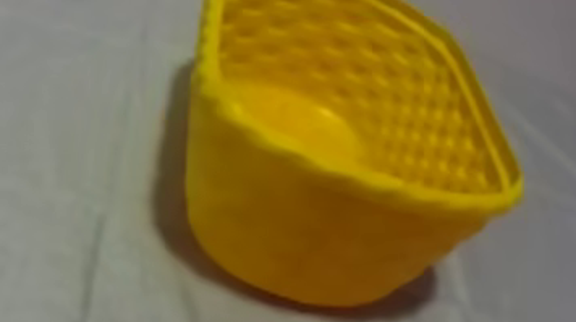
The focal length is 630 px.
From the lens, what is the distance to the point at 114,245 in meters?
0.329

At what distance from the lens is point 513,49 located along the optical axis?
0.739 metres

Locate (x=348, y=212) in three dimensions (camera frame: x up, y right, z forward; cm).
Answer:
(-2.3, 2.7, 28.0)

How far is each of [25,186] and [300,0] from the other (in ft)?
0.777

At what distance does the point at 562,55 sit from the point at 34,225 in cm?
67.6

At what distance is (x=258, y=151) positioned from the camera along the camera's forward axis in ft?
0.867

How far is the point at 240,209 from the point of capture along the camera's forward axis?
29.6 centimetres

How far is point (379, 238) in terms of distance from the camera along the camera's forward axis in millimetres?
296

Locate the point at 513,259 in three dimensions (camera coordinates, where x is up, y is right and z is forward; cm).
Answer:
(-7.3, 17.7, 46.4)

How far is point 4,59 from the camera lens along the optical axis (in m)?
0.403

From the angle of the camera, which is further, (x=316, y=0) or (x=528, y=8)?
(x=528, y=8)

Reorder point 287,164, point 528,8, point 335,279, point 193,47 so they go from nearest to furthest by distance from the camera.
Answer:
1. point 287,164
2. point 335,279
3. point 193,47
4. point 528,8

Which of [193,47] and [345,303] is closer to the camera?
[345,303]

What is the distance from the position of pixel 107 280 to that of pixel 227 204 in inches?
2.99

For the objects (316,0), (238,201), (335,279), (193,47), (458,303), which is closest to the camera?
(238,201)

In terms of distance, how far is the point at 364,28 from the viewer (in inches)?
18.40

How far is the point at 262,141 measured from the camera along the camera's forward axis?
0.854 feet

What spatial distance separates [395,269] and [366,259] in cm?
2.4

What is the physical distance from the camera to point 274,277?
12.79 inches

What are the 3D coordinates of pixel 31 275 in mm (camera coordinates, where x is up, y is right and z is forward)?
(-57, -128, 294)

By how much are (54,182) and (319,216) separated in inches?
6.31

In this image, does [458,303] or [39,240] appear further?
[458,303]

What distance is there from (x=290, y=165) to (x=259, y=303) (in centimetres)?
10.8
